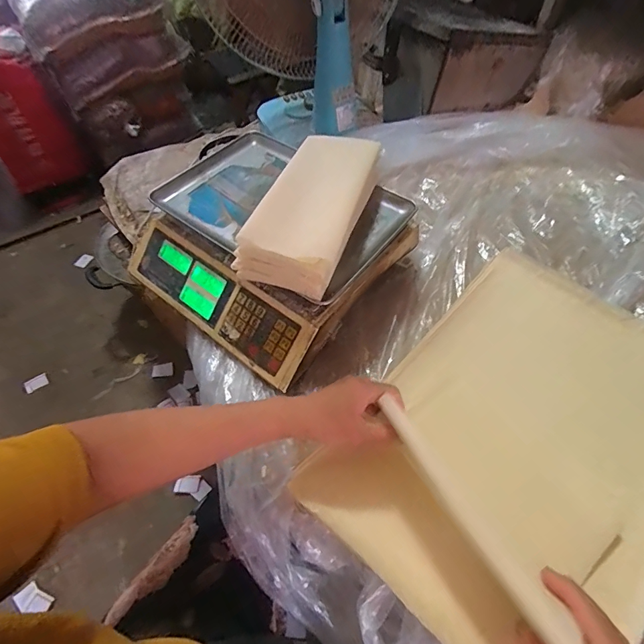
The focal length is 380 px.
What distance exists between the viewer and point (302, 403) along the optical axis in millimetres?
392

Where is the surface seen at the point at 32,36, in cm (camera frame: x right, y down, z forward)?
(-79.8, -78.7, 105.8)

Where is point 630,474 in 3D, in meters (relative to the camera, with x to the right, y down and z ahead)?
(0.337, 0.166, 0.419)

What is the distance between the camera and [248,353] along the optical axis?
0.511 metres

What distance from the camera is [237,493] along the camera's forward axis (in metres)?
0.457

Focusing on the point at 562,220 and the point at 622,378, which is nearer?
the point at 622,378

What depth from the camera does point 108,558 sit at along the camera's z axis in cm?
81.9

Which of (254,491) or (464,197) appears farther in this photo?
(464,197)

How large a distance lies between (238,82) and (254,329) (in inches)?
53.17

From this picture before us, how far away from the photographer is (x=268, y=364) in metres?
0.500

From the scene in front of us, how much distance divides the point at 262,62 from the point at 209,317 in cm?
132.7

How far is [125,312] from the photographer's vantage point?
3.743 ft

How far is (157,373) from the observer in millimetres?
1071

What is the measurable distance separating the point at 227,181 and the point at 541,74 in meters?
0.685

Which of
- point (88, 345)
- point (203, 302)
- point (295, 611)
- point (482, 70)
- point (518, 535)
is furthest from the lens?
point (88, 345)

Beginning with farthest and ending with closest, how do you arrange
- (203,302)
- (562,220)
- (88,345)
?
(88,345)
(562,220)
(203,302)

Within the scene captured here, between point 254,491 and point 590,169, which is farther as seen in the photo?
point 590,169

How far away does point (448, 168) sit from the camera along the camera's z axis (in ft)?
2.490

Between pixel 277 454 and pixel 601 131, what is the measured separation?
33.02 inches

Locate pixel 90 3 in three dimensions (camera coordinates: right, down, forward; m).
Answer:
(-0.681, -0.934, 1.126)

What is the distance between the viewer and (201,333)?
55.3 cm

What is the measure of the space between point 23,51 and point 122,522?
1373 mm

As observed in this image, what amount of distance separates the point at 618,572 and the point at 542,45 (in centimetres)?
88.7
